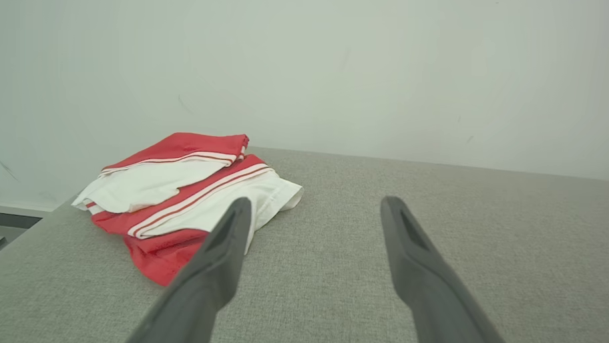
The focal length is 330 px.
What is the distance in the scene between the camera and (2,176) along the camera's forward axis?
757 millimetres

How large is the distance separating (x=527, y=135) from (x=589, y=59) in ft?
0.546

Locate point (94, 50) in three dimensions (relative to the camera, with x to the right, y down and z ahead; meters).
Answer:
(-0.402, -0.232, 0.636)

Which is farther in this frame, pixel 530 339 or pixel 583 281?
pixel 583 281

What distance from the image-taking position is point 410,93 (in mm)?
628

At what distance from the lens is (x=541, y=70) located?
1.953 feet

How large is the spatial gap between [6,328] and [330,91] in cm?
56.4

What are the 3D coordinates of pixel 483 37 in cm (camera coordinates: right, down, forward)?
(32.1, -24.0, 58.4)

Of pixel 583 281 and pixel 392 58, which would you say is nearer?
pixel 583 281

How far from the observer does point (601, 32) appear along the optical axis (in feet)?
1.851

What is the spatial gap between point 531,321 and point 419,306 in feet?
0.731

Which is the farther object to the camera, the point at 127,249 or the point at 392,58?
the point at 392,58

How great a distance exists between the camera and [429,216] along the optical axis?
1.116 feet

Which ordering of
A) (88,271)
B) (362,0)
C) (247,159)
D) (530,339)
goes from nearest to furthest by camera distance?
(530,339), (88,271), (247,159), (362,0)

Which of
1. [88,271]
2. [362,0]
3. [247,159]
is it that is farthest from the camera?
[362,0]

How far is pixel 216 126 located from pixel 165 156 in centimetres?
30.3

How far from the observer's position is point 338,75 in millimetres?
626

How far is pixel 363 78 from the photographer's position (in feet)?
2.049

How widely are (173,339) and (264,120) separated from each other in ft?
2.045

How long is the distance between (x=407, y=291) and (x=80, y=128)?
80.4 centimetres

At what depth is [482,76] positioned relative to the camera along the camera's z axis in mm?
607

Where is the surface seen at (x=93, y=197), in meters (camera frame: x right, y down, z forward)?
(-0.195, 0.024, 0.299)

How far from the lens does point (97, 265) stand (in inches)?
10.52
